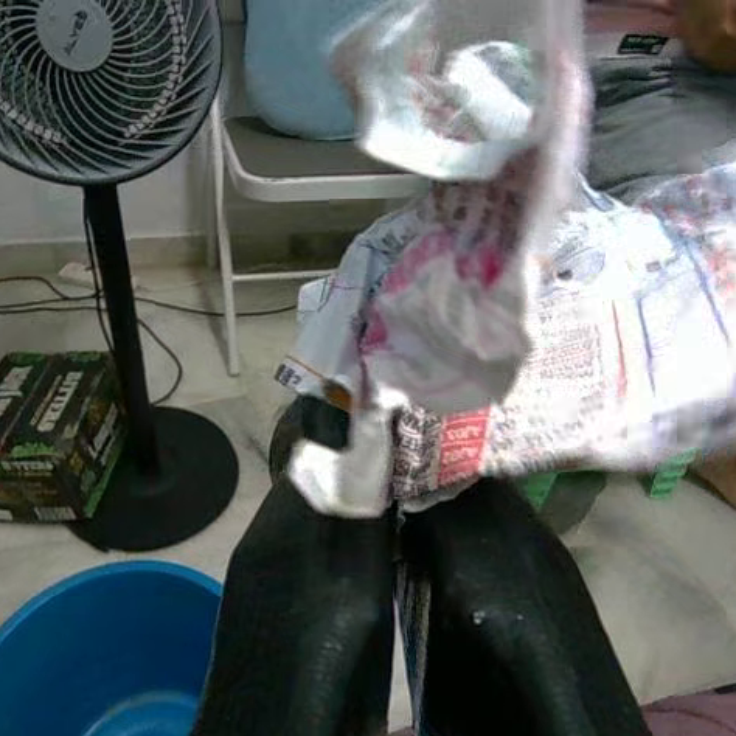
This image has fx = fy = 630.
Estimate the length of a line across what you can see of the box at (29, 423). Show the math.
Real size ≈ 26.1 cm
Edges: (29, 353), (29, 520)
Size in pixels = 520 - 353 = 167 px
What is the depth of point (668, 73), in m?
0.632
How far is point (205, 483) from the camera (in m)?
0.995
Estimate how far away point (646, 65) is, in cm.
64.2
